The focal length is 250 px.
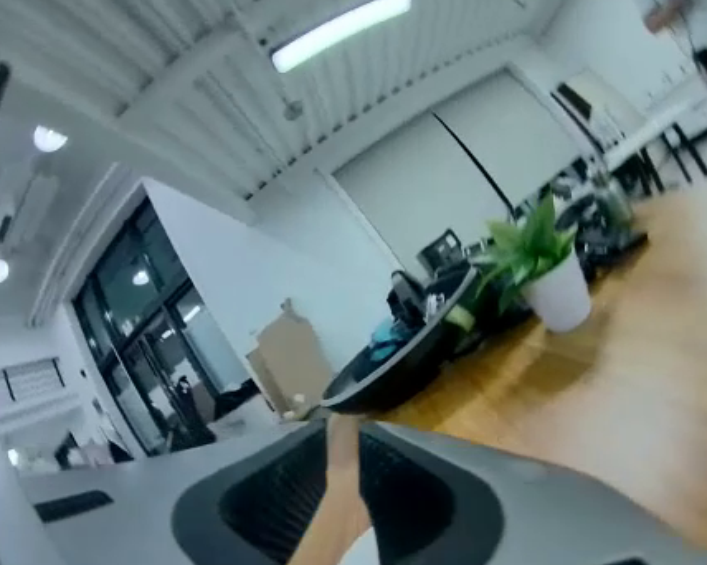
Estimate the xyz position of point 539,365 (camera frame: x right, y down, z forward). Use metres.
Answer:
(0.268, 0.114, 0.300)

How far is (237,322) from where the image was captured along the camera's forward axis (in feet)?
10.481

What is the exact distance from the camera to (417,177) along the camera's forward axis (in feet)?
10.580

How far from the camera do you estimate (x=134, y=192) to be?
3.369m

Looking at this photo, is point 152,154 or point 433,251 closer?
point 152,154

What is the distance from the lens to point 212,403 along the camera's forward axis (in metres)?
3.045

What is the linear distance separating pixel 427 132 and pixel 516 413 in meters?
3.849

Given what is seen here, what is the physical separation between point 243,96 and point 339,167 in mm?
1615

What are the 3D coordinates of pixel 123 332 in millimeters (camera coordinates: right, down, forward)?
(-4304, 859, 3567)

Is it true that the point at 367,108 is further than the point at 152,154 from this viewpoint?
Yes

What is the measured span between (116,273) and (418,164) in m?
5.607

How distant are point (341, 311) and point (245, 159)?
2.108 meters

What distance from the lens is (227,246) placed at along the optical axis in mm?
3229

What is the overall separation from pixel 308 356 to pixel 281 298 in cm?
82.1

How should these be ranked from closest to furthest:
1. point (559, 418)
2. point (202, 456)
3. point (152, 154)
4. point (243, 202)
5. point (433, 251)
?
1. point (202, 456)
2. point (559, 418)
3. point (152, 154)
4. point (433, 251)
5. point (243, 202)

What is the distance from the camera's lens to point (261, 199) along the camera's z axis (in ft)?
10.507

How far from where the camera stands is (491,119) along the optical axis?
3.132 meters

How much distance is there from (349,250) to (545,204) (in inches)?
111.10

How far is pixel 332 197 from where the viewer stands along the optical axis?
3136mm

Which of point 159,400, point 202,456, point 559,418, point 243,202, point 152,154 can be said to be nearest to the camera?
point 202,456

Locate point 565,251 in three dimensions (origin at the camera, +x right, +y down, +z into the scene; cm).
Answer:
(31.2, -5.0, 30.7)

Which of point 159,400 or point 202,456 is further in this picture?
point 159,400

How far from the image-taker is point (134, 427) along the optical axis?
10.421 feet
